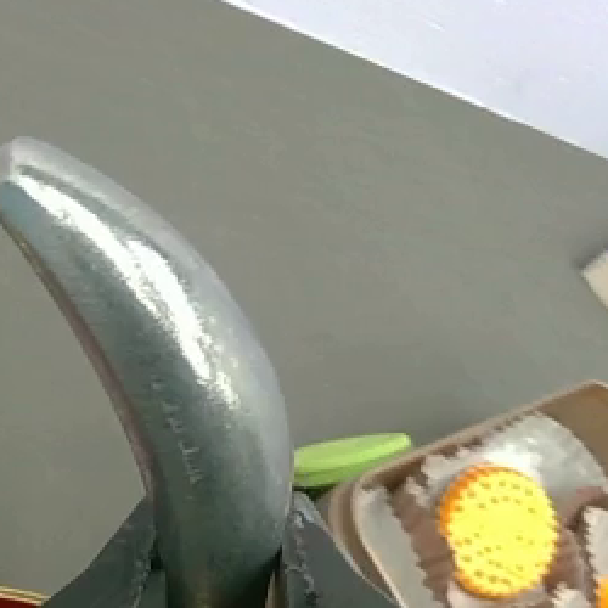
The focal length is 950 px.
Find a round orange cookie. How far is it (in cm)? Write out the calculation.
Pixel: (494, 509)
Edges: (481, 468), (520, 591)
Apparent size = sqrt((520 - 481)^2 + (591 - 468)^2) = 129 px
Real size ≈ 4.5 cm
Depth = focal length * real size / apparent size = 950 * 4.5 / 129 = 33.1 cm
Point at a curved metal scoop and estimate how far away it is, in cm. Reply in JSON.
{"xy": [176, 356], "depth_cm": 9.4}
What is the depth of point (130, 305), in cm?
9.2
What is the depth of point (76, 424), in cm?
30.4
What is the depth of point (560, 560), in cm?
35.3
